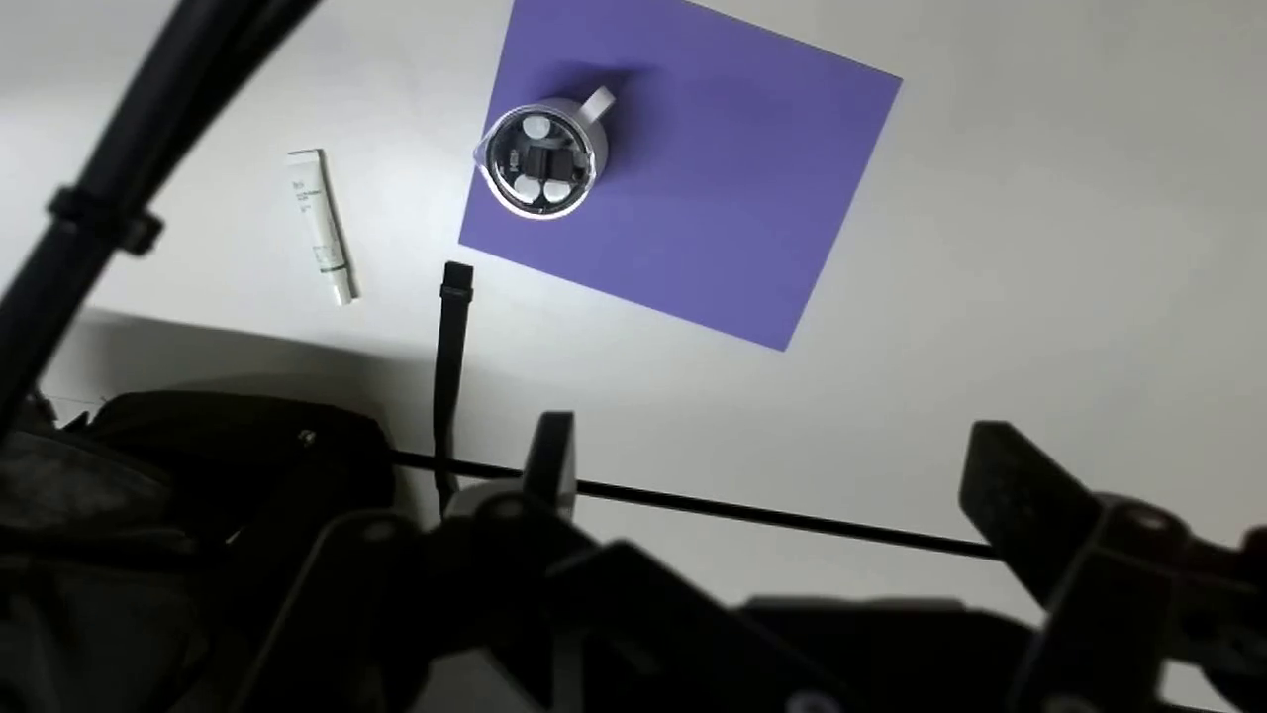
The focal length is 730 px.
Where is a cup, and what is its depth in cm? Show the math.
Location: (594, 163)
Opposite edges: (539, 102), (564, 215)
Apparent span = sqrt((564 - 539)**2 + (215 - 102)**2) = 116 px
Physical span ~ 8.5 cm
Depth = focal length * physical span / apparent span = 730 * 8.5 / 116 = 53.5 cm
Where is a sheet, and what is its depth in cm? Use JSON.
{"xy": [731, 187], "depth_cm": 64.4}
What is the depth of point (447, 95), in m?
0.629
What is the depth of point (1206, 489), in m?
0.734
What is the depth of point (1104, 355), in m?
0.683
